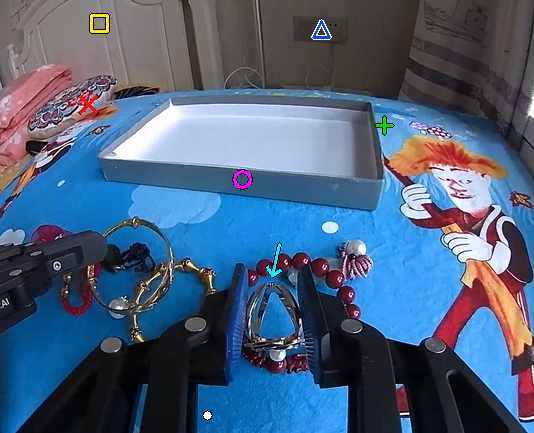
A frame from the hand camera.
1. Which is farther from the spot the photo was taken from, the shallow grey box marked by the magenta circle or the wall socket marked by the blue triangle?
wall socket
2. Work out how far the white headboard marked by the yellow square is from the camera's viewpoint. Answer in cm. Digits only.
78.0
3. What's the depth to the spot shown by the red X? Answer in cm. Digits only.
67.0
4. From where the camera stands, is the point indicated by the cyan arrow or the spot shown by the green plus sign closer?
point indicated by the cyan arrow
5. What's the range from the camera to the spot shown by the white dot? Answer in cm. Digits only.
11.9
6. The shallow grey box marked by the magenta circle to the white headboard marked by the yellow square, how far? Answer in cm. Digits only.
117.3
